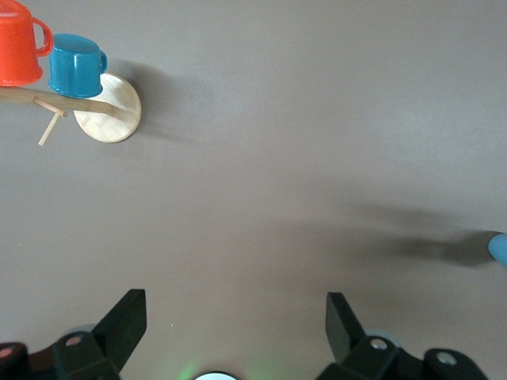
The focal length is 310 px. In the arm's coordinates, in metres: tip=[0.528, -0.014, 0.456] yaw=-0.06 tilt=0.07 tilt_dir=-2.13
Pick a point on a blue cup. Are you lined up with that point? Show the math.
Blue cup: pixel (78, 62)
Where the gripper would land: (259, 189)
Offset right in the picture ≈ -0.251 m
Offset up in the picture ≈ 0.209 m
Picture right, in the arm's axes = (cos(yaw), sin(yaw)) = (cos(-0.06), sin(-0.06)) = (0.998, -0.060)
Picture up, in the arm's axes = (-sin(yaw), cos(yaw)) = (0.060, 0.998)
Move = offset right × picture right + offset up × picture up = -0.251 × (0.998, -0.060) + 0.209 × (0.060, 0.998) = (-0.238, 0.224) m
Target = tip + move = (0.528, -0.014) + (-0.238, 0.224) = (0.290, 0.210) m
Distance to move = √((-0.238)² + 0.224²) = 0.327 m
Lined up (within 0.02 m)? 0.327 ≥ 0.02, so no
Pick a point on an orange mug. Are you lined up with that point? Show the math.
Orange mug: pixel (20, 69)
Where the gripper would land: (259, 189)
Offset right in the picture ≈ -0.251 m
Offset up in the picture ≈ 0.175 m
Picture right, in the arm's axes = (cos(yaw), sin(yaw)) = (cos(-0.06), sin(-0.06)) = (0.998, -0.060)
Picture up, in the arm's axes = (-sin(yaw), cos(yaw)) = (0.060, 0.998)
Move = offset right × picture right + offset up × picture up = -0.251 × (0.998, -0.060) + 0.175 × (0.060, 0.998) = (-0.240, 0.190) m
Target = tip + move = (0.528, -0.014) + (-0.240, 0.190) = (0.288, 0.176) m
Distance to move = √((-0.240)² + 0.190²) = 0.306 m
Lined up (within 0.02 m)? 0.306 ≥ 0.02, so no
